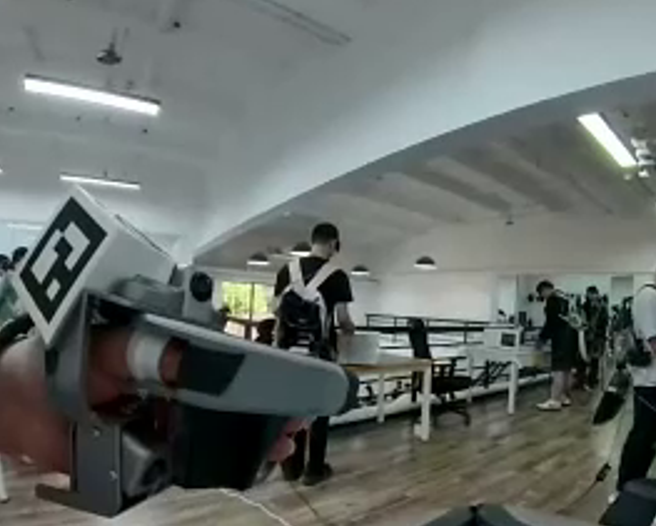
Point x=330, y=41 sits 317.1 centimeters from the camera.
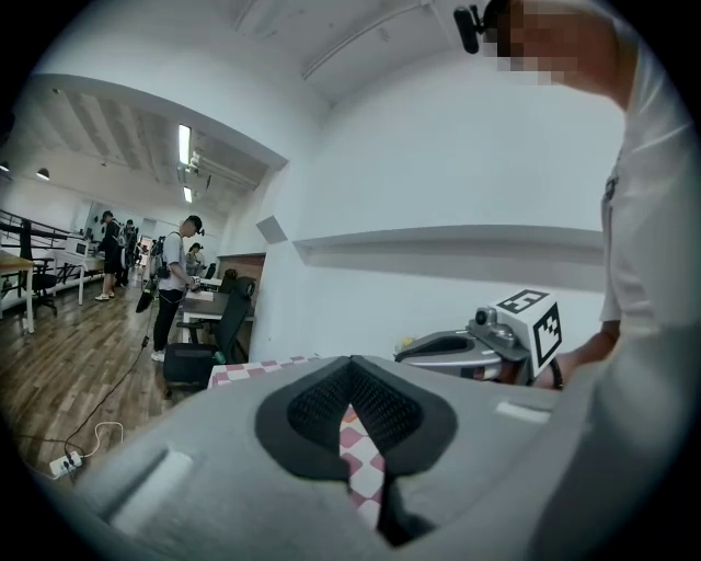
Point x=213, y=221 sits 463.6 centimeters from the camera.
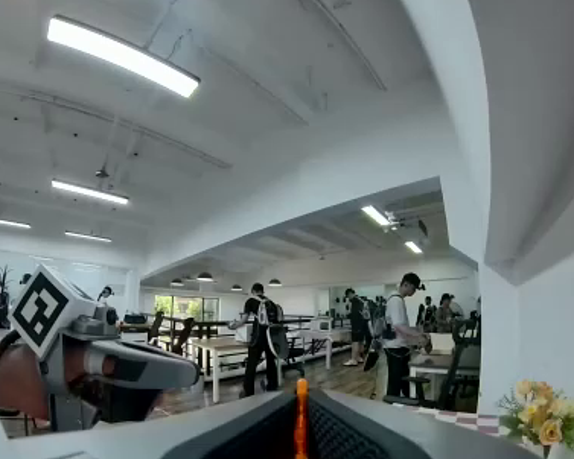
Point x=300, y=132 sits 266.3 centimeters from the camera.
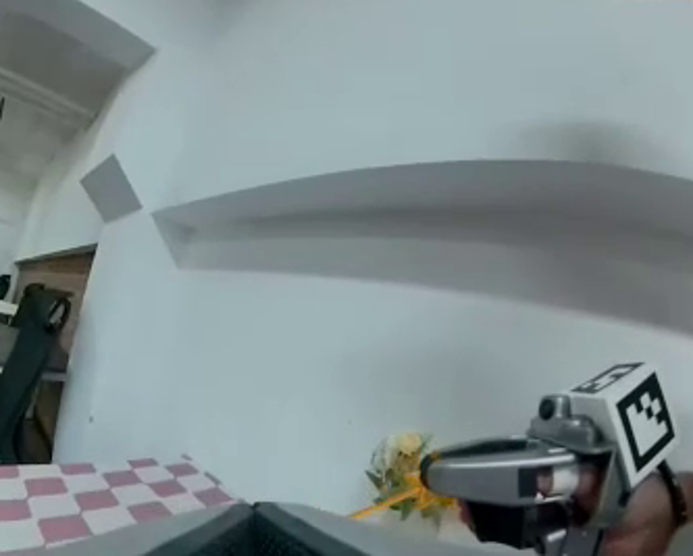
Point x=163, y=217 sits 96.6 centimeters from the camera.
